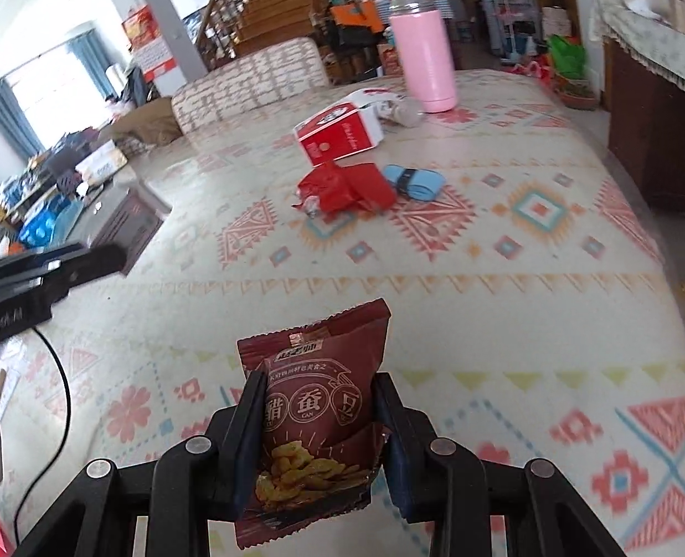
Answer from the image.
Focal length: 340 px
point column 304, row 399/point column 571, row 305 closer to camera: Point column 304, row 399.
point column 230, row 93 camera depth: 723 mm.
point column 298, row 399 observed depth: 101 mm.
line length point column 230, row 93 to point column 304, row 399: 840 mm.
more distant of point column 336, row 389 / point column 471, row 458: Point column 336, row 389.
